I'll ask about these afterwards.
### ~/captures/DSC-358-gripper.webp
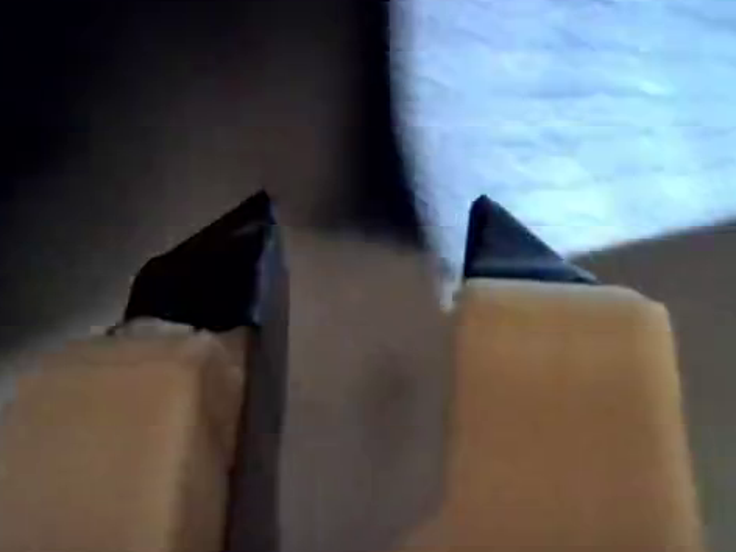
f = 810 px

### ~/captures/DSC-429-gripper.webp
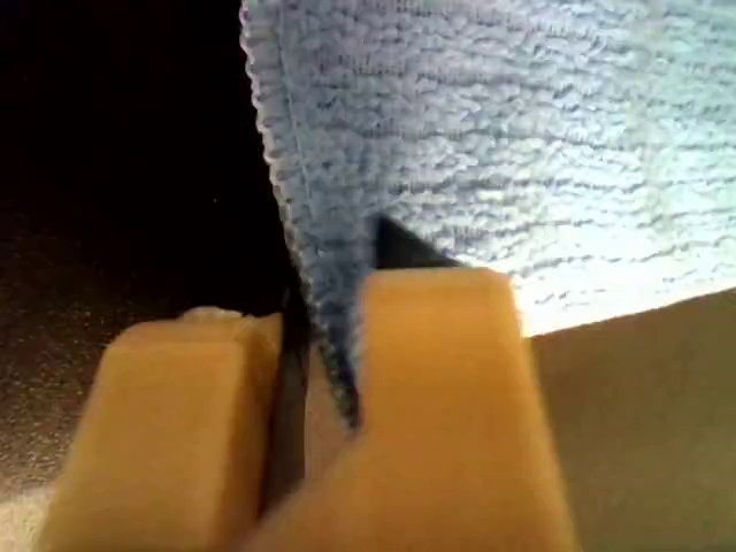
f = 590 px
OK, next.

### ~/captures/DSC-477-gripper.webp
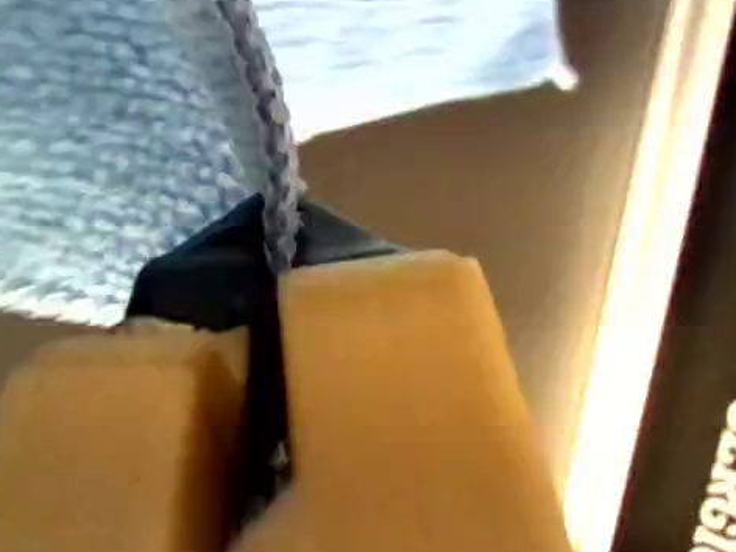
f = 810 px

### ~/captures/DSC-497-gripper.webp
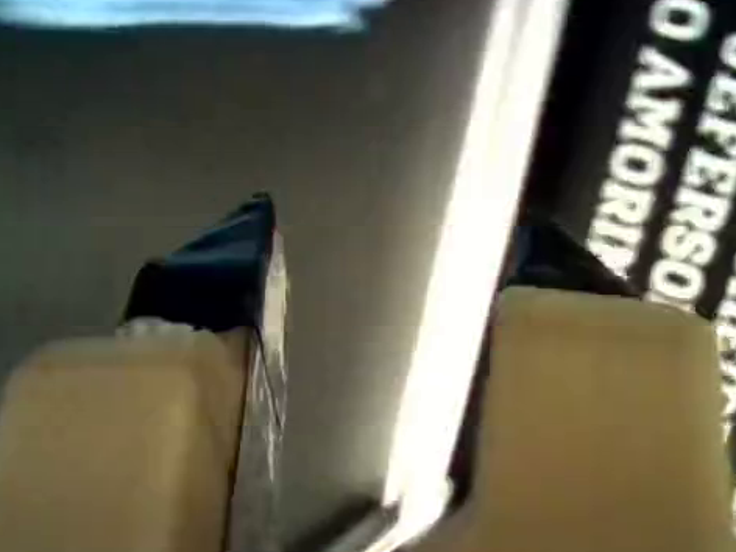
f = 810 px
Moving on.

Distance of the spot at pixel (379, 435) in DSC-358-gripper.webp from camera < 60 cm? yes
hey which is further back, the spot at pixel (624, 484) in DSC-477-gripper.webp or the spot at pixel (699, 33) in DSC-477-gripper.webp the spot at pixel (624, 484) in DSC-477-gripper.webp
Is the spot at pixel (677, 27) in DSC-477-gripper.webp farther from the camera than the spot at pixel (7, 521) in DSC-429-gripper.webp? yes
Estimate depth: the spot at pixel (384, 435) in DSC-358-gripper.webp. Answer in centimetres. 27.6 cm
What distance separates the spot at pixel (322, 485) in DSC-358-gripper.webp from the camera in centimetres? 26.9 cm
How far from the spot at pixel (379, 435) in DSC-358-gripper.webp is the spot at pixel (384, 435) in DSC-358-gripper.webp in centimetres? 0.2 cm
